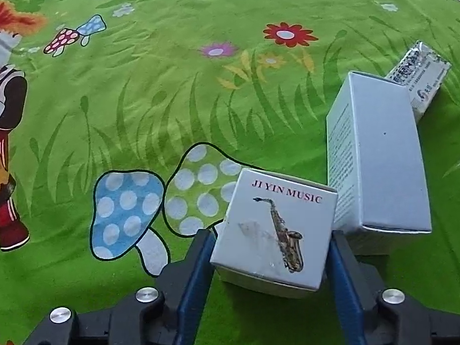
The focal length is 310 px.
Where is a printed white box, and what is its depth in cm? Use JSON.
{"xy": [274, 233], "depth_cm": 10.7}
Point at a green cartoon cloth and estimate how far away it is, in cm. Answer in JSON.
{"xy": [134, 46], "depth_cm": 20.9}
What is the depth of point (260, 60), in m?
0.21
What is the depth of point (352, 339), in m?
0.07
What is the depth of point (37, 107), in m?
0.18
